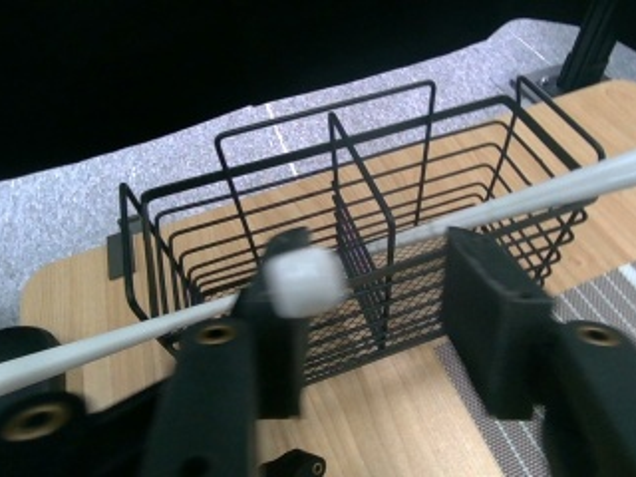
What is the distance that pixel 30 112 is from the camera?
97.9 centimetres

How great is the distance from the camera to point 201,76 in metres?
1.053

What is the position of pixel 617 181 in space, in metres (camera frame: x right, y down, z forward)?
(0.119, -0.023, 0.165)

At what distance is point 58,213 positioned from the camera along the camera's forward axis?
1.281 meters

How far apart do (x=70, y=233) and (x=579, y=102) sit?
4.110 feet

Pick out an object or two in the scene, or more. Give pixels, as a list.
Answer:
- basket (366, 199)

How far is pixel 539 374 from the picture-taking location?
0.241 ft

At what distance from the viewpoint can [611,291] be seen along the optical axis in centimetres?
29.1

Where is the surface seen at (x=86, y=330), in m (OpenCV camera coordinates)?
(-0.166, 0.067, 0.318)

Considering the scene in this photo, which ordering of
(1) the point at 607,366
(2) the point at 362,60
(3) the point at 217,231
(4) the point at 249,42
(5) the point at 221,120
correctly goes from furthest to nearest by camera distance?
(5) the point at 221,120 → (2) the point at 362,60 → (4) the point at 249,42 → (3) the point at 217,231 → (1) the point at 607,366

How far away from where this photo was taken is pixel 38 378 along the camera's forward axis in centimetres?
12.3

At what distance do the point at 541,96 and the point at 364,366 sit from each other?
0.188 metres

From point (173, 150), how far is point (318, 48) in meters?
0.581

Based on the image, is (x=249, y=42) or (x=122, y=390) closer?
(x=122, y=390)

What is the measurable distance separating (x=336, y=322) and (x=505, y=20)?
1.320 meters

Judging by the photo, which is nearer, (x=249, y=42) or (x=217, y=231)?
(x=217, y=231)

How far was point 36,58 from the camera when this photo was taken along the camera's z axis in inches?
35.28

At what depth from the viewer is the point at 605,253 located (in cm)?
31.0
